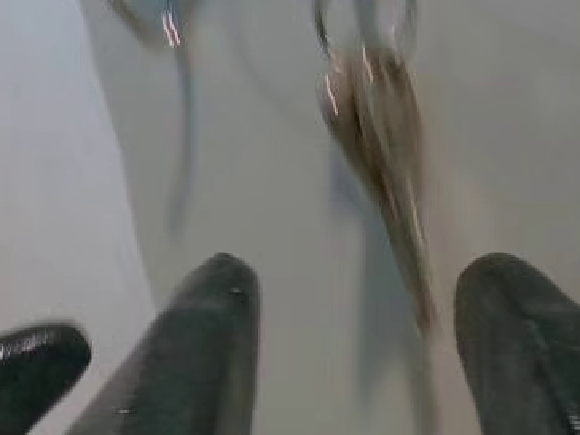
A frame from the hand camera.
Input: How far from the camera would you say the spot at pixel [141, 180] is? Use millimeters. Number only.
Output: 200
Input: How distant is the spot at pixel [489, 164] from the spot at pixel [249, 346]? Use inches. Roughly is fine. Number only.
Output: 2
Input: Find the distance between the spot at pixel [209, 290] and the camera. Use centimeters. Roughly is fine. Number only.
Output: 9
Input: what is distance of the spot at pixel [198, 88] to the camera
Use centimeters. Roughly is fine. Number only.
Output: 17
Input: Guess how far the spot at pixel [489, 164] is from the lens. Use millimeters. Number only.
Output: 115
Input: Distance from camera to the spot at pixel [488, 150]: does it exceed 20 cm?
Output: no
